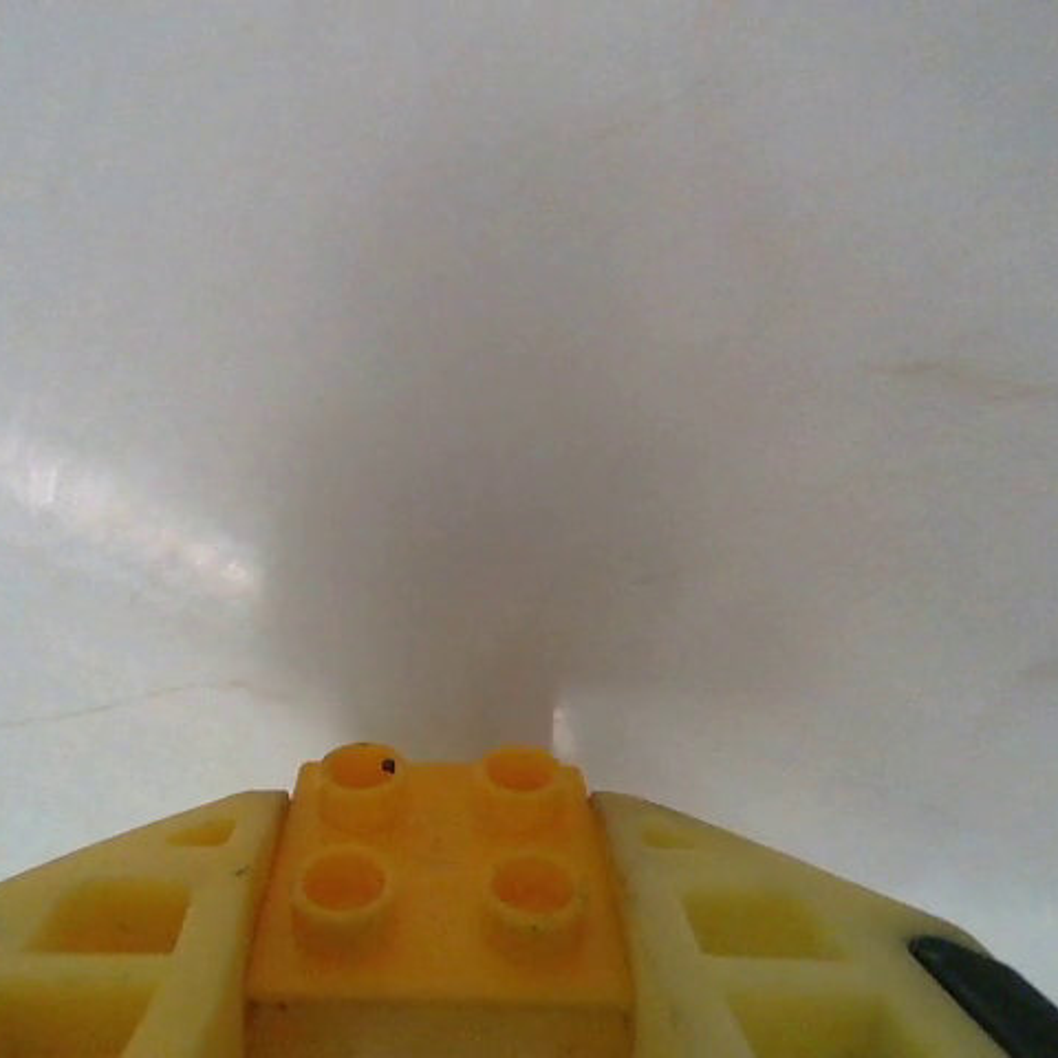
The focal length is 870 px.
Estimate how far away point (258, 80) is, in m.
0.091
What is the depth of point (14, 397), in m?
0.104
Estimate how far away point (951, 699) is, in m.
0.109
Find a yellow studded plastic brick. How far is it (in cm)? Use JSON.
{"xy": [437, 920], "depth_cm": 7.3}
